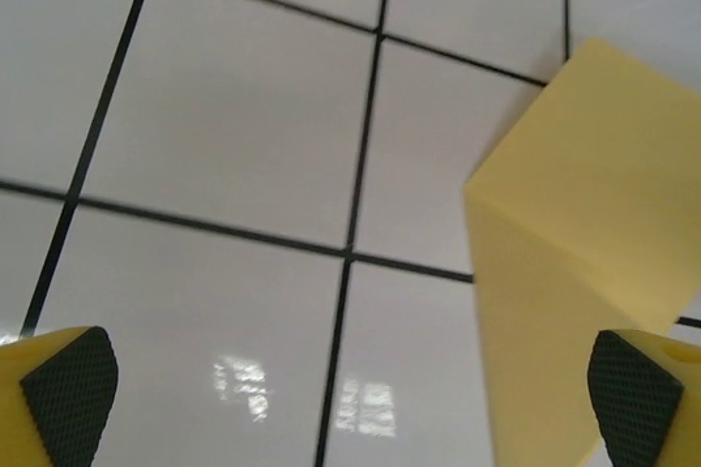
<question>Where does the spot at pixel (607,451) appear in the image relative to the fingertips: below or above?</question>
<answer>In the image, the spot at pixel (607,451) is below the fingertips.</answer>
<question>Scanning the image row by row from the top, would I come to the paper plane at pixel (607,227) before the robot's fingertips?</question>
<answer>Yes.</answer>
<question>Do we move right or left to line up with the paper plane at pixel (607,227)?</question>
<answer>Right, I think.</answer>
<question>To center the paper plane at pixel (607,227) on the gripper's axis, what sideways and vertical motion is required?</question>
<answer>Go 0.113 metres to the right and 0.053 metres down.</answer>
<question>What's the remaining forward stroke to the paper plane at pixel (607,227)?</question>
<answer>0.121 metres in the pointing direction.</answer>
